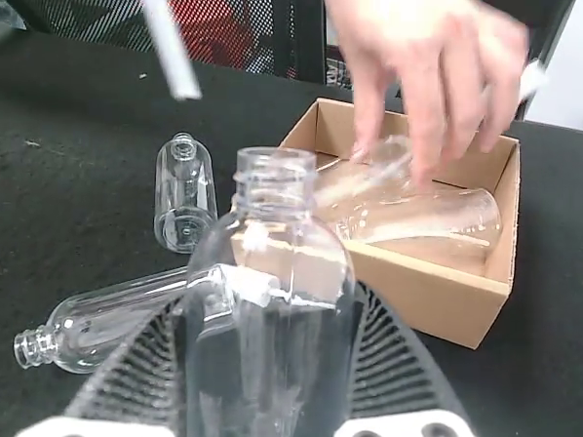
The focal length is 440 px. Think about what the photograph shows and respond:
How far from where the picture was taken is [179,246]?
29.5 cm

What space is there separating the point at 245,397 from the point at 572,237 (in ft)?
0.882

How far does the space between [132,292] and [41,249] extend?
0.098 m

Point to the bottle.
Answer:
(274, 185)

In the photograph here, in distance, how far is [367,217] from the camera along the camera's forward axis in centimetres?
32.1

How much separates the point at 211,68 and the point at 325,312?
1.402 feet

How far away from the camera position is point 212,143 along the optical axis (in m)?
0.396

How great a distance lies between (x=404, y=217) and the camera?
1.048ft

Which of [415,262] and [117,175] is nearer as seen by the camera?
[415,262]

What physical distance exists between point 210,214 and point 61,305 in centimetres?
10.8

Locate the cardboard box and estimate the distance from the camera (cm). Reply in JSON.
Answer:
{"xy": [428, 296], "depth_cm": 24.8}

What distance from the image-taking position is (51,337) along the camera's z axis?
9.48 inches

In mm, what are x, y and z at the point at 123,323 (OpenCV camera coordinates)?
(-95, 59, 250)

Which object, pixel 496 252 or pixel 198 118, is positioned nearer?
pixel 496 252

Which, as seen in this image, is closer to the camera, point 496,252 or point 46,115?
point 496,252

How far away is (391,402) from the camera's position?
0.334 ft

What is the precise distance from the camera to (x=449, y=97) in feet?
0.839

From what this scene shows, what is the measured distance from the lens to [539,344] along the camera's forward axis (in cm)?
24.6

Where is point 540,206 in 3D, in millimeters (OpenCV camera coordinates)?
(178, -9, 321)
